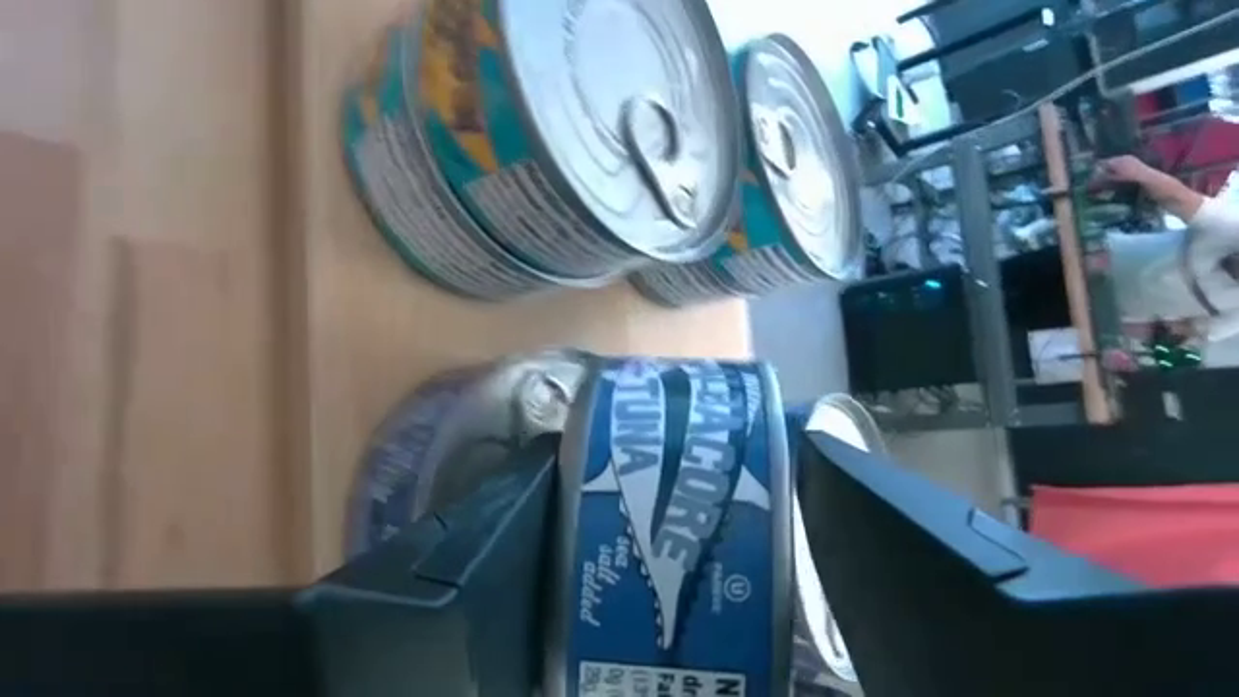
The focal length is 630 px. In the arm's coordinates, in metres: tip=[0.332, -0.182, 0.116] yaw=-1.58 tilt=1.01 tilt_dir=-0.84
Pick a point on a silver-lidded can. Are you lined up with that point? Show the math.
Silver-lidded can: at (577, 115)
Going straight down, the gripper lands at: (347, 477)
Offset right in the image ≈ -0.015 m, after correcting for the viewing angle (in raw pixels, the point is right of the landing spot)
Offset up in the image ≈ 0.068 m
Image right, in the arm's axes = (cos(yaw), sin(yaw)) = (cos(-1.58), sin(-1.58)) = (-0.009, -1.000)
Image up, in the arm's axes = (-sin(yaw), cos(yaw)) = (1.000, -0.009)
Move = offset right × image right + offset up × image up = -0.015 × (-0.009, -1.000) + 0.068 × (1.000, -0.009) = (0.068, 0.014) m
New position = tip + move = (0.332, -0.182) + (0.068, 0.014) = (0.400, -0.168) m
Distance to move = √(0.068² + 0.014²) = 0.069 m
Lined up (within 0.02 m)? 0.069 ≥ 0.02, so no
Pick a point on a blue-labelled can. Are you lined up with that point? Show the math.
Blue-labelled can: at (668, 628)
Going straight down, the gripper lands at: (347, 477)
Offset right in the image ≈ -0.020 m, after correcting for the viewing angle (in raw pixels, the point is right of the landing spot)
Offset up in the image ≈ -0.024 m
Image right, in the arm's axes = (cos(yaw), sin(yaw)) = (cos(-1.58), sin(-1.58)) = (-0.009, -1.000)
Image up, in the arm's axes = (-sin(yaw), cos(yaw)) = (1.000, -0.009)
Move = offset right × image right + offset up × image up = -0.020 × (-0.009, -1.000) + (-0.024) × (1.000, -0.009) = (-0.024, 0.020) m
New position = tip + move = (0.332, -0.182) + (-0.024, 0.020) = (0.308, -0.162) m
Distance to move = √((-0.024)² + 0.020²) = 0.031 m
Lined up (within 0.02 m)? 0.031 ≥ 0.02, so no
